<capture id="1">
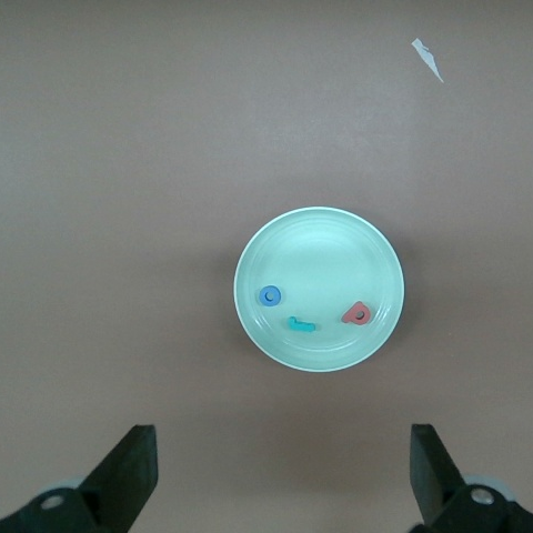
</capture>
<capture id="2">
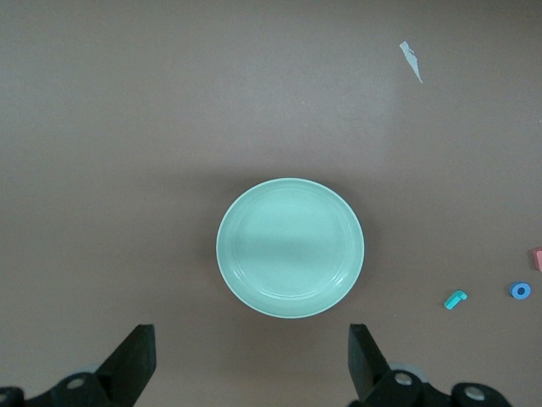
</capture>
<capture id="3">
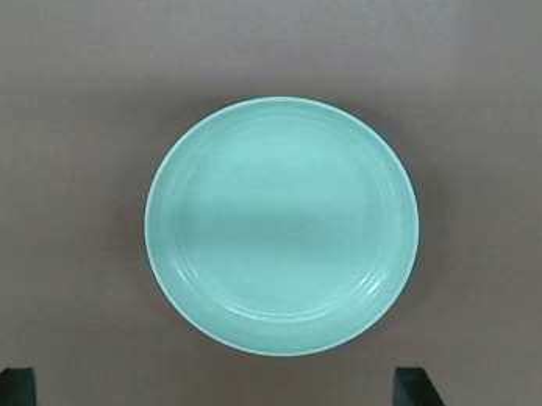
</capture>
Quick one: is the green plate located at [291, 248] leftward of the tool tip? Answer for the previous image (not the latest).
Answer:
no
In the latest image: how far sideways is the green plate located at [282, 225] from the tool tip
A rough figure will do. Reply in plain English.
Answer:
The lateral shift required before the jaws line up with the green plate located at [282, 225] is 3 centimeters to the right.
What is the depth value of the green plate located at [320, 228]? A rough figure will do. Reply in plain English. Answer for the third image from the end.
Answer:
The range from the camera to the green plate located at [320, 228] is 50 centimeters.
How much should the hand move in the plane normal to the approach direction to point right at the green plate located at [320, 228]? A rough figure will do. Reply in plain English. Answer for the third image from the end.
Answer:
Lining up the fingers on the green plate located at [320, 228] means moving them 2 centimeters to the right and 8 centimeters up.
